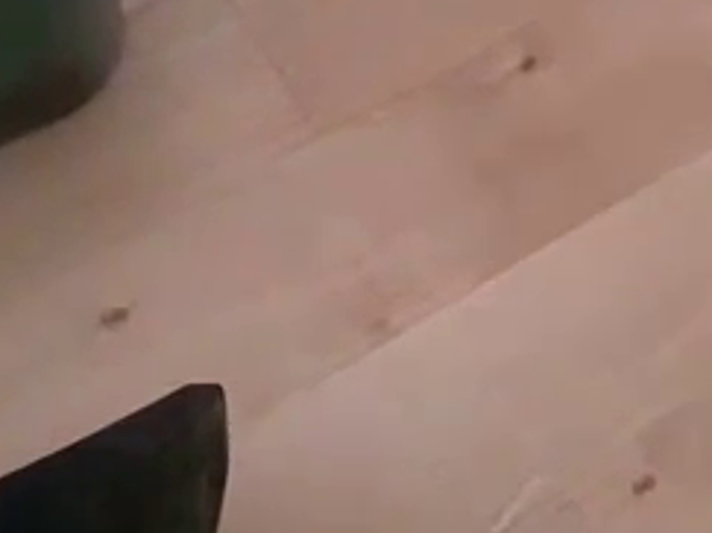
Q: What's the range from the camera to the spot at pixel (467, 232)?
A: 21.5cm
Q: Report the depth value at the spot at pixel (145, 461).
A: 8.7cm
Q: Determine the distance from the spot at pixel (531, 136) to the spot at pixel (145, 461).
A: 15.7cm
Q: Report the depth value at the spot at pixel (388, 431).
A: 20.1cm
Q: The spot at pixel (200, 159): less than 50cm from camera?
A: yes
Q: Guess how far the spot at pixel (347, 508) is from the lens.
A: 19.6cm
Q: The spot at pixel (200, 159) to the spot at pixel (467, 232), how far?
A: 6.1cm
